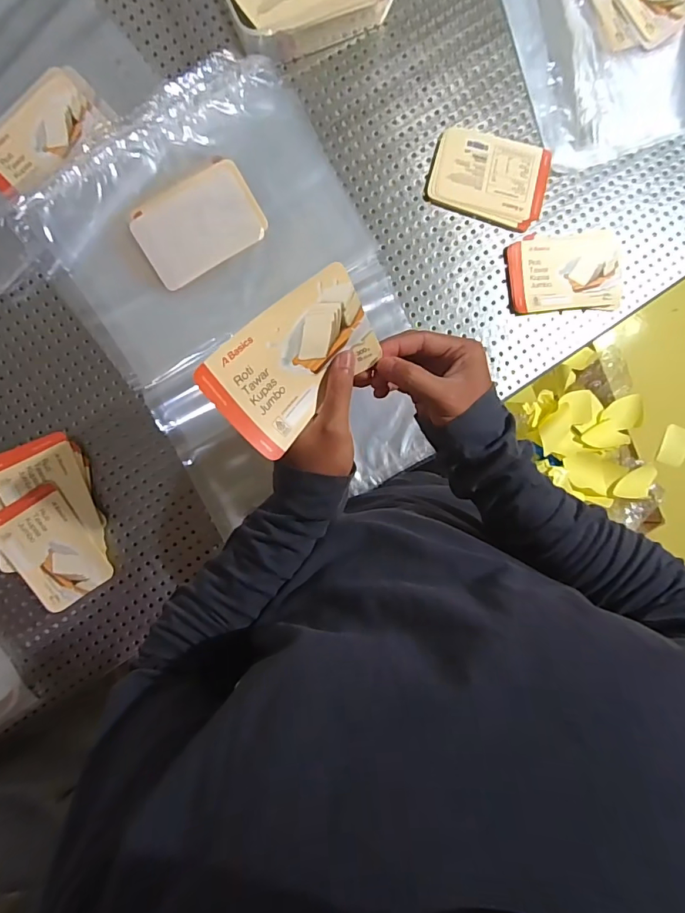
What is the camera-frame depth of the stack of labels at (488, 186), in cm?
55.9
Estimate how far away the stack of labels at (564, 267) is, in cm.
57.4
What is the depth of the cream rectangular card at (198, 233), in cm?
52.3
